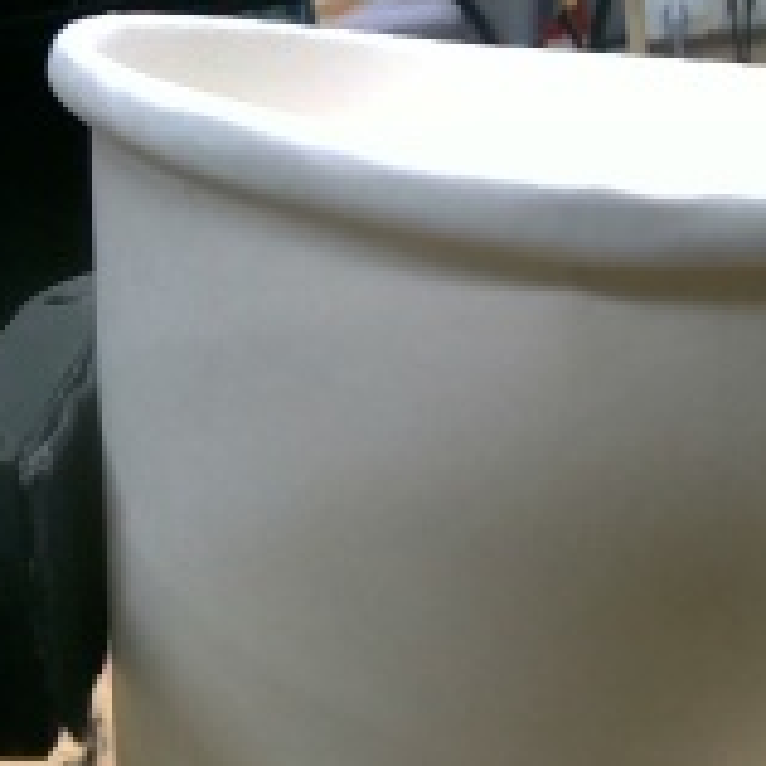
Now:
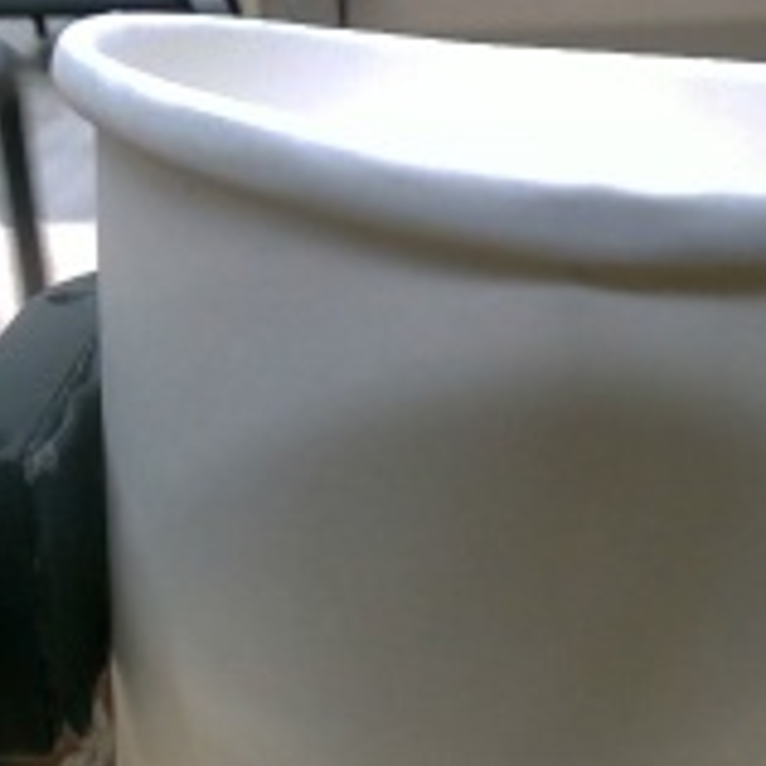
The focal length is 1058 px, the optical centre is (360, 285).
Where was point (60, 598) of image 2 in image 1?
on the gripper
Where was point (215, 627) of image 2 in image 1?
moved
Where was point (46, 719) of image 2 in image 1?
on the gripper
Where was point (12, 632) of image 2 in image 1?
on the gripper
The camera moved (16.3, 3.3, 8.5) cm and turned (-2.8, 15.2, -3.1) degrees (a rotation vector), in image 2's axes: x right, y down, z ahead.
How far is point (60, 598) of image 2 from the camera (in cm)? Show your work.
Same point in image 1: it moves with the camera, so can't triangulate
Estimated depth ≈ 7.3 cm
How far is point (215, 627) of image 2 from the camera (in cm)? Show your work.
Same point in image 1: it moved, so can't triangulate
Estimated depth ≈ 6.8 cm
